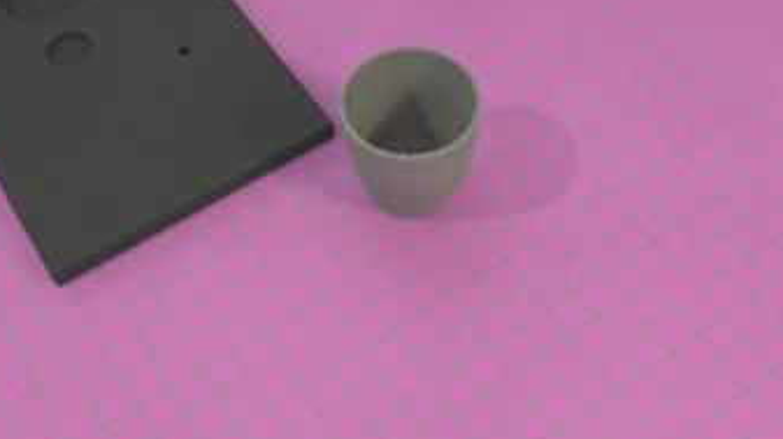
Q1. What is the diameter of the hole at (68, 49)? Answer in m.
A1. 0.019

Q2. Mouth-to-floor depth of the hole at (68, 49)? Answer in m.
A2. 0.004

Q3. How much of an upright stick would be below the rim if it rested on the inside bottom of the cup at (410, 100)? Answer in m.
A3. 0.042

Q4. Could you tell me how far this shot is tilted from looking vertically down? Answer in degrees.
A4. 32

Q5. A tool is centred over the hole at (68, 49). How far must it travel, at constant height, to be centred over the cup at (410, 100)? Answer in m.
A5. 0.146

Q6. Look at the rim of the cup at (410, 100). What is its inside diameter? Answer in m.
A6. 0.044

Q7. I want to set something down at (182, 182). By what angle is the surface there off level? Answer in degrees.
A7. 0

